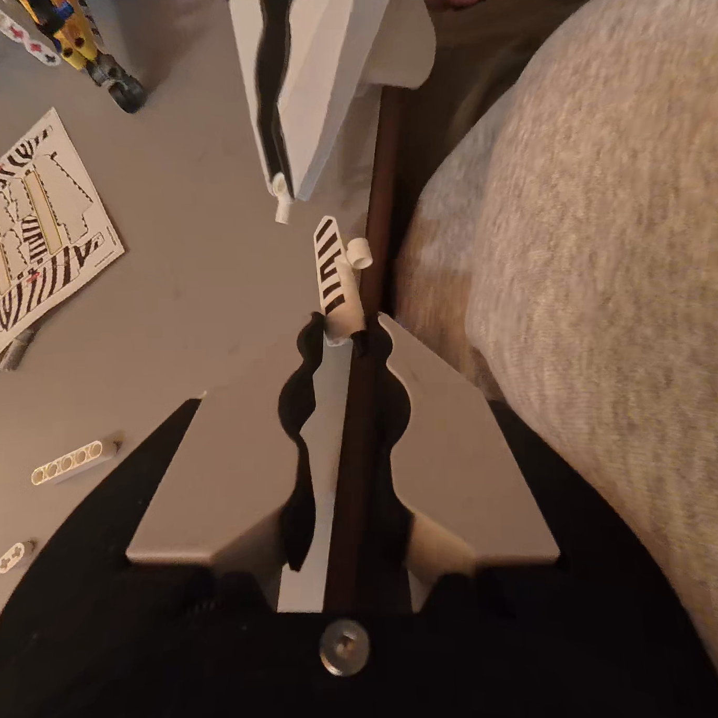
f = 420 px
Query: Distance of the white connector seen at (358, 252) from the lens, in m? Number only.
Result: 0.147
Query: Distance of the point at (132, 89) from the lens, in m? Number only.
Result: 0.229
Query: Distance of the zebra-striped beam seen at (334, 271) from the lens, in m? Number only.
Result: 0.151
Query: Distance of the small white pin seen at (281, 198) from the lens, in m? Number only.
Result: 0.145
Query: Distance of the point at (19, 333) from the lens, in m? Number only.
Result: 0.211
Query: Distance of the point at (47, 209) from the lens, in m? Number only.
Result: 0.239
